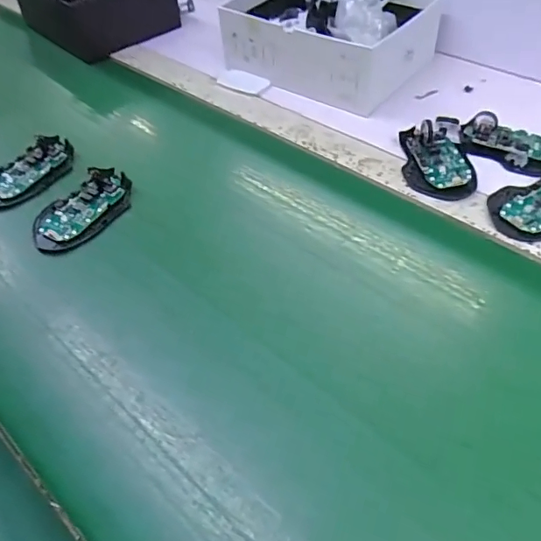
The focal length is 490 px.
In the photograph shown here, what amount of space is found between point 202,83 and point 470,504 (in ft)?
1.919

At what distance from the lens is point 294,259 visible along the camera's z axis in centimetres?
45.3

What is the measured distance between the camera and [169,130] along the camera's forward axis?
1.903 feet

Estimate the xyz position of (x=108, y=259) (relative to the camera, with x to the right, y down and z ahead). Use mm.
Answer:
(-155, -11, 471)

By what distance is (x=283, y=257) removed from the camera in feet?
1.496

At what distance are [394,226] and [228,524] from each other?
0.300 m

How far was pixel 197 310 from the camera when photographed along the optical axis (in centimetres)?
42.5

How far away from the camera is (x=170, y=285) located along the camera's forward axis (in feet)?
1.454

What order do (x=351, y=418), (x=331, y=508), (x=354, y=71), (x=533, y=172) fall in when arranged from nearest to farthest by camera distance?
(x=331, y=508) → (x=351, y=418) → (x=533, y=172) → (x=354, y=71)

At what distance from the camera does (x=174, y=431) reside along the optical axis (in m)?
0.362

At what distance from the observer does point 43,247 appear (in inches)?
19.21

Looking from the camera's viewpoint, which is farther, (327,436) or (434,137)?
(434,137)

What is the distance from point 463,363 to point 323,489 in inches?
5.98

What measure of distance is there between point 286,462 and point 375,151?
0.361 m

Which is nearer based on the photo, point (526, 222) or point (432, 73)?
point (526, 222)

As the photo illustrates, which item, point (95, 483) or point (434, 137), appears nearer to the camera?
point (95, 483)

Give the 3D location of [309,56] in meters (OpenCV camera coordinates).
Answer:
(0.049, -0.267, 0.602)

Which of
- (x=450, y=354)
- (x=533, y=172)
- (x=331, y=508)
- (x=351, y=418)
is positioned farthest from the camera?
(x=533, y=172)

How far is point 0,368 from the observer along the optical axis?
0.413 metres

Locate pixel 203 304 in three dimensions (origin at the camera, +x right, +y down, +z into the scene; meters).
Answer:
(-0.058, 0.029, 0.429)

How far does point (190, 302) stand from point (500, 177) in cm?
34.6

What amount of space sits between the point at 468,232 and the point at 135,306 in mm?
317

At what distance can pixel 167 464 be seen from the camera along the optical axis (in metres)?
0.342
